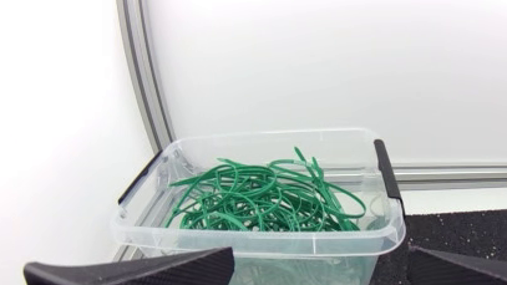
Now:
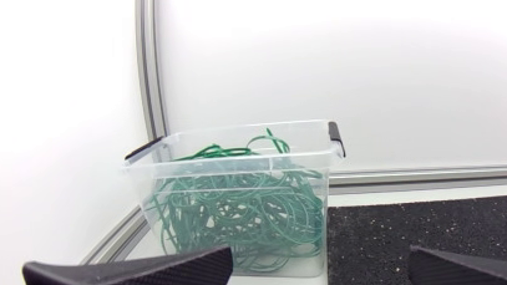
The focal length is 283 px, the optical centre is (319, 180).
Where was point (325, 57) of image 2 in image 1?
[360, 34]
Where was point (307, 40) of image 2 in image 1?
[337, 11]
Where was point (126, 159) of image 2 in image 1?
[119, 204]
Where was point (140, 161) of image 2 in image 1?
[138, 195]
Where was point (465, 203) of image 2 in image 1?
[504, 216]
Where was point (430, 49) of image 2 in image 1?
[484, 32]
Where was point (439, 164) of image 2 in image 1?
[477, 160]
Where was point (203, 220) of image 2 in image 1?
hidden
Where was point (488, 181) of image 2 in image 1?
out of view
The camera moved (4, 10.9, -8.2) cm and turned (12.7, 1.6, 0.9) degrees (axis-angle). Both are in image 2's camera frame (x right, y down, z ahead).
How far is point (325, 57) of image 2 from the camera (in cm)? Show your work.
Same point in image 1: (360, 34)
Lens distortion: too large to triangulate
Estimated depth ≈ 54.1 cm
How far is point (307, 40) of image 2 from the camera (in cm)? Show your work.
Same point in image 1: (337, 11)
Lens distortion: too large to triangulate
Estimated depth ≈ 52.7 cm
